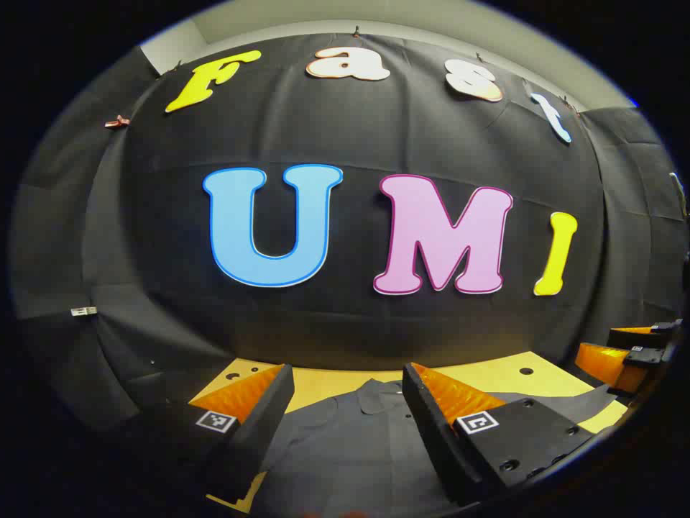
(1) Camera-to-point at (399, 144) range?
Solution: 481 millimeters
(2) distance camera the point at (397, 321)
Solution: 560 millimeters
(3) what depth is the point at (176, 260) at
Solution: 512 millimeters
(4) Camera distance of the point at (448, 106)?
Solution: 467 millimeters
(5) What is the depth value of the point at (514, 239)?
Solution: 492 millimeters
(6) camera to the point at (398, 250) distance pls
Solution: 509 millimeters
(7) how far away is the point at (284, 283) from the camera in this shot
Solution: 520 millimeters
